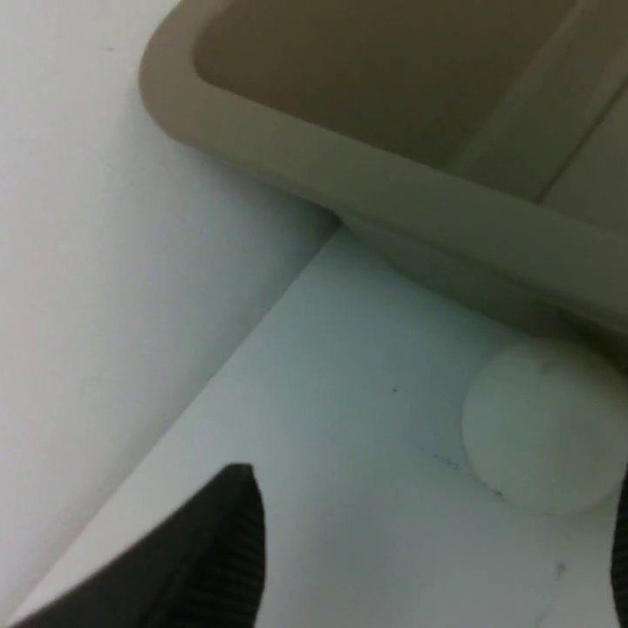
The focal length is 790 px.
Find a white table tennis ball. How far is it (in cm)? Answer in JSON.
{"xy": [551, 421], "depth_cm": 21.5}
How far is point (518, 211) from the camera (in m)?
0.144
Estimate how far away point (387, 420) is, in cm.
23.2
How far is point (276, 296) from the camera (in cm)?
27.2
